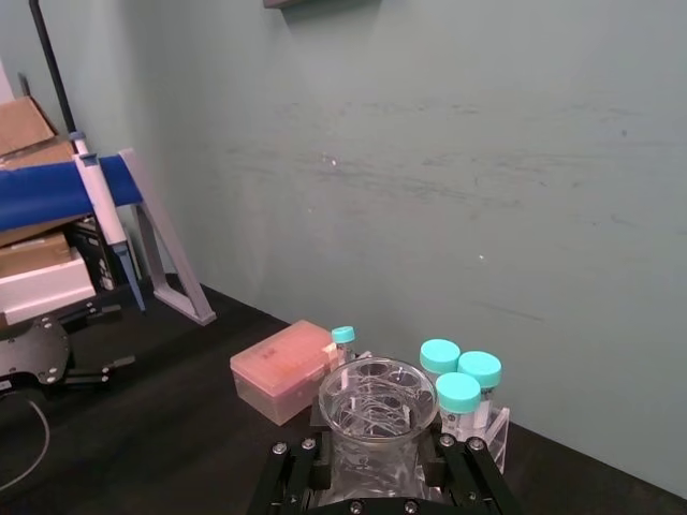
- the spot at (554, 367) or the spot at (364, 460) nearer to camera
- the spot at (364, 460)
- From the camera, how far is the spot at (166, 57)? Use meters.
- 1.140m
- What depth would a depth sensor at the camera report for the spot at (312, 208)? Use meters.
- 0.951m
